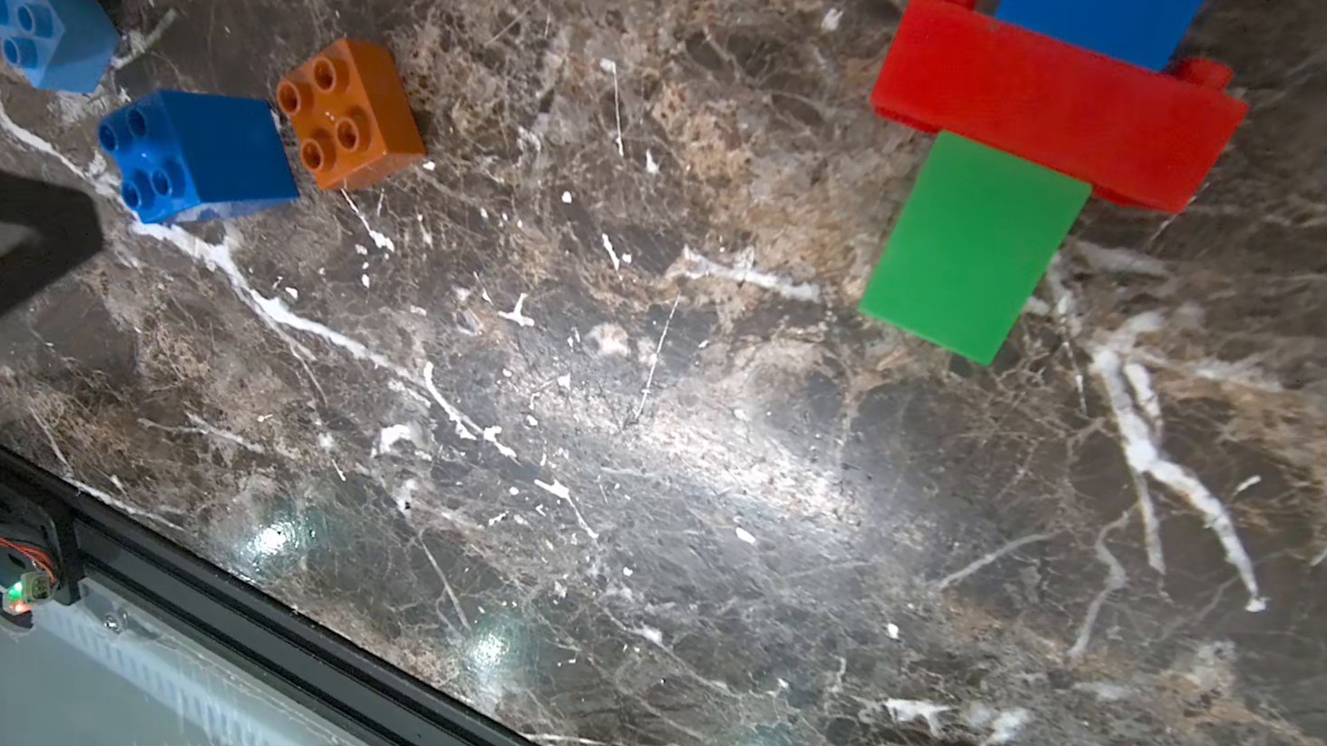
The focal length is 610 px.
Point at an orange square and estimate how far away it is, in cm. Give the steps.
Location: (339, 96)
Opposite edges: (298, 135), (404, 92)
Size in the image = √((404 − 298)² + (135 − 92)²) = 114 px
Real size ≈ 3.6 cm
Depth = focal length × real size ÷ size in the image = 610 × 3.6 ÷ 114 = 19.3 cm
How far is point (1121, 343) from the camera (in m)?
0.16
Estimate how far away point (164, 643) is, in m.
0.36
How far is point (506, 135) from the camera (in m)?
0.19
